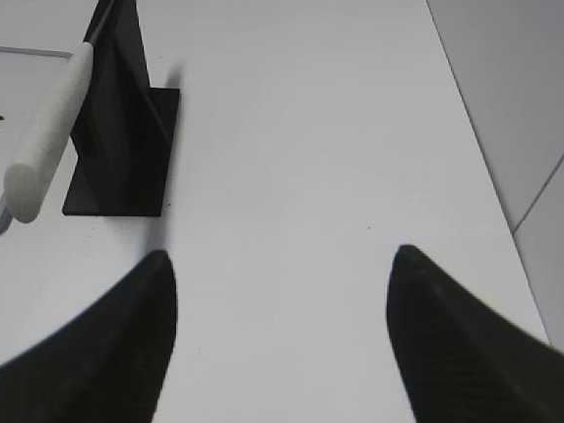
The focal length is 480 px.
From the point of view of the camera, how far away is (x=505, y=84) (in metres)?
0.44

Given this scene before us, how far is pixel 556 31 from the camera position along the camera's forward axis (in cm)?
36.5

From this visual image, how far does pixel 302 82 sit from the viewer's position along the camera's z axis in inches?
20.37

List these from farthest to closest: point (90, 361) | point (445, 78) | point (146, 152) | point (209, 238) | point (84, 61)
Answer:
point (445, 78)
point (146, 152)
point (209, 238)
point (84, 61)
point (90, 361)

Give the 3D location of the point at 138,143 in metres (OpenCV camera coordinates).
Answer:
(-0.128, -0.061, 0.431)

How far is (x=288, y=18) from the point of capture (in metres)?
0.58

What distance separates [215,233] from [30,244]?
0.467 feet

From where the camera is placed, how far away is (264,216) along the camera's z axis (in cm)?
41.7

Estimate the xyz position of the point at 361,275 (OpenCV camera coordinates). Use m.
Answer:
(0.064, 0.052, 0.391)

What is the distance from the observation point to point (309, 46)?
1.816ft

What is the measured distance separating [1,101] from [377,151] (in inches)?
14.25

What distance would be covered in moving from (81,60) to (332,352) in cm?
26.2

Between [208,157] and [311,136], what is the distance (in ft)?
0.34

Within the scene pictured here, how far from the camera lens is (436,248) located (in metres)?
0.41

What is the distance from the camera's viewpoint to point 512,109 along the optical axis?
16.83 inches

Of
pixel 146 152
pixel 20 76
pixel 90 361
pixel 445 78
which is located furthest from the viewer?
pixel 445 78

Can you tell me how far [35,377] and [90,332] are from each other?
1.3 centimetres

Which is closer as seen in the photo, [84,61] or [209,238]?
[84,61]

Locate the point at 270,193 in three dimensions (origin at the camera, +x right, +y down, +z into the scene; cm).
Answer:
(-1.1, -1.6, 43.1)

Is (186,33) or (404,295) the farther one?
(186,33)

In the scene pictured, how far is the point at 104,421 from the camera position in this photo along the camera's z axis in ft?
0.25

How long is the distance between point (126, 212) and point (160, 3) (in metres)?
0.31

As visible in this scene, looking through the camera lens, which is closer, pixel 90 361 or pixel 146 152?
pixel 90 361
